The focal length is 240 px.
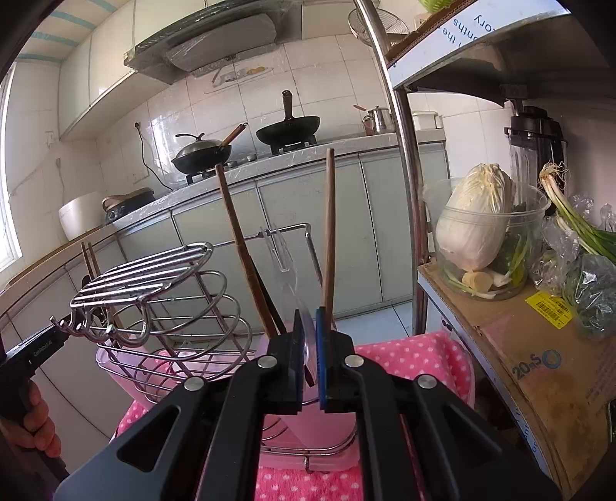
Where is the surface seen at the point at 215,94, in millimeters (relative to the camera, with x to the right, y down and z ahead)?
(-575, -983, 1142)

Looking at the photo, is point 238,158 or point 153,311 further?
point 238,158

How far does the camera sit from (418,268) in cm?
44.3

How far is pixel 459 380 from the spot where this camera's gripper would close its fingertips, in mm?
258

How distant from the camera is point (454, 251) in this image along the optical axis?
303 mm

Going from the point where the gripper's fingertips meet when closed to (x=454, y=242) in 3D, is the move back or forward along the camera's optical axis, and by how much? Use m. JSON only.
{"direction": "forward", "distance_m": 0.166}

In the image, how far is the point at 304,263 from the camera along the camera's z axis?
3.175 ft

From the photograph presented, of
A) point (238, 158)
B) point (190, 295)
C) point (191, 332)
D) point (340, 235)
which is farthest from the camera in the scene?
point (238, 158)

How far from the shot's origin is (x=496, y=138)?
0.481 meters

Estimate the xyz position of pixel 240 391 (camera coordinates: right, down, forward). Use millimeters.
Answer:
(-22, 43, 63)

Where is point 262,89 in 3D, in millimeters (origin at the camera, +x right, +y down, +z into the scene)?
(-276, -978, 1154)

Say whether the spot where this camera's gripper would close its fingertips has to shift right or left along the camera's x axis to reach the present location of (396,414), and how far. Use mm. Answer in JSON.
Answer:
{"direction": "right", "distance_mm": 23}

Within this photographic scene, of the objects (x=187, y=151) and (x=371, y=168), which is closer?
(x=371, y=168)

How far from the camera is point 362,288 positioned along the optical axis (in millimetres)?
1035

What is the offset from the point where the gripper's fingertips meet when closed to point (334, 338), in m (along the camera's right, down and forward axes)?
(0.010, 0.001, -0.030)

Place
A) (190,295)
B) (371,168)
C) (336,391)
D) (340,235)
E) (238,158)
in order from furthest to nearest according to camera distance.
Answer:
(238,158) > (190,295) > (340,235) > (371,168) > (336,391)

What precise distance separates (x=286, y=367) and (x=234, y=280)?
96.1 centimetres

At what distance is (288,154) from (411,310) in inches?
34.20

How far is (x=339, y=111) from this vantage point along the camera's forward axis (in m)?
1.220

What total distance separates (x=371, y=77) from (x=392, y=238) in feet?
3.401

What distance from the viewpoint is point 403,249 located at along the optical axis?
3.150 feet

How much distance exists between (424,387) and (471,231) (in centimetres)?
28.7

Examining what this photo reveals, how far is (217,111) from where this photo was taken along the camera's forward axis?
119.0 cm

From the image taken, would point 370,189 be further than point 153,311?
No

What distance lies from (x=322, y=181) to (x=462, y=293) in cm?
64.8

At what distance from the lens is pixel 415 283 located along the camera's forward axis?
1.584ft

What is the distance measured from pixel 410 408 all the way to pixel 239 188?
0.886 metres
